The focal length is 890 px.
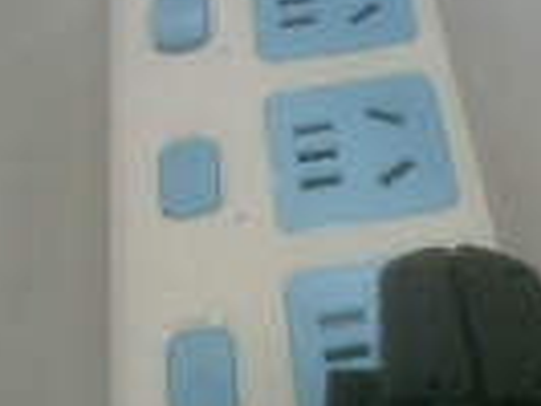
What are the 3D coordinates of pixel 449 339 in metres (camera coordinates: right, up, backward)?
(0.019, -0.014, -0.089)

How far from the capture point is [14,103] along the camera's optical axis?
0.230 m

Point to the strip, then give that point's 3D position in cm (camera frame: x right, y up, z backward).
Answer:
(237,172), at (-0.6, 0.6, -17.3)

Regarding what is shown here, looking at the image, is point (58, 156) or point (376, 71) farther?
point (58, 156)

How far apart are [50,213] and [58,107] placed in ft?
0.101

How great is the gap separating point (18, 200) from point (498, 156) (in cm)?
11.2

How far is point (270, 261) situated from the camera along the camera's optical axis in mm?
162

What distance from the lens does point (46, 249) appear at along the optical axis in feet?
0.676

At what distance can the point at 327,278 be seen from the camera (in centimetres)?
15.7

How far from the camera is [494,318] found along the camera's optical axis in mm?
91

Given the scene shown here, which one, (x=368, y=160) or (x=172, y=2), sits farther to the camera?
(x=172, y=2)

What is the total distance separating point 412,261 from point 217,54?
0.089 meters

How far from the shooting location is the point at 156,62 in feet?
0.630

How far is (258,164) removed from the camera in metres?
0.173

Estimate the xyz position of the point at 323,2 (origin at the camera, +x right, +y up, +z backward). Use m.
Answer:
(0.012, 0.043, -0.193)

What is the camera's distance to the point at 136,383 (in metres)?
0.153

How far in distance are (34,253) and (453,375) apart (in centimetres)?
14.2
